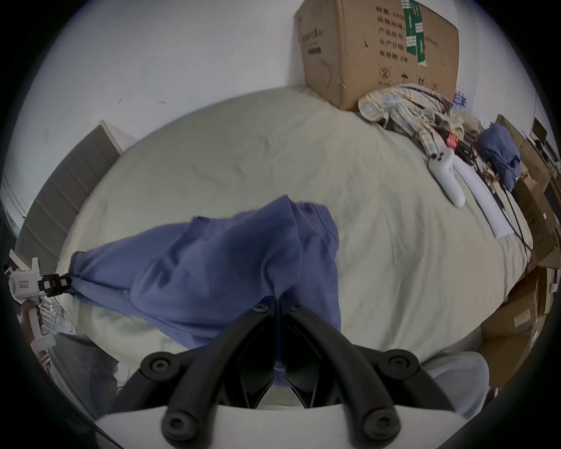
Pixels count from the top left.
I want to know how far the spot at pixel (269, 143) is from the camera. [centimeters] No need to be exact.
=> About 32 cm
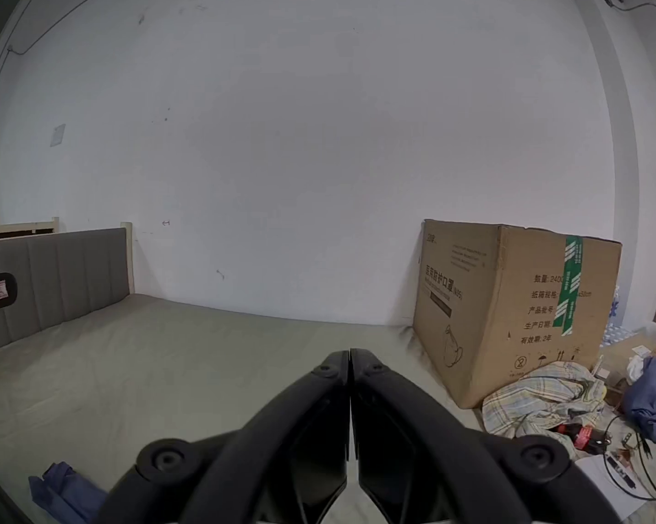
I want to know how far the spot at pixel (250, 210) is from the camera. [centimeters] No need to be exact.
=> About 113 cm
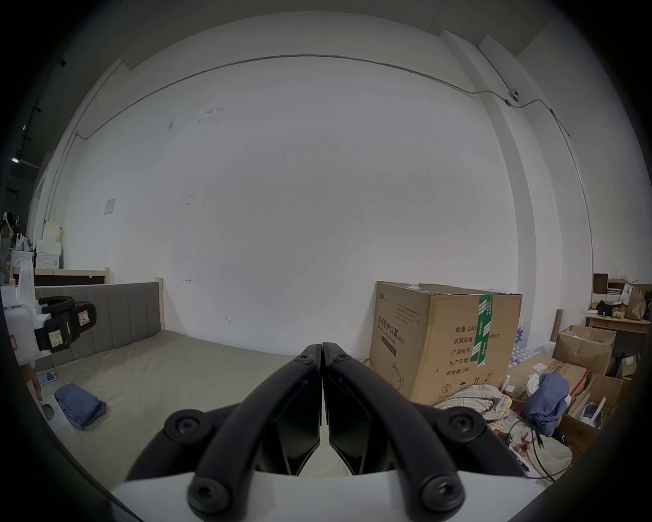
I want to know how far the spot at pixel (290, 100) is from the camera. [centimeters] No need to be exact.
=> About 117 cm
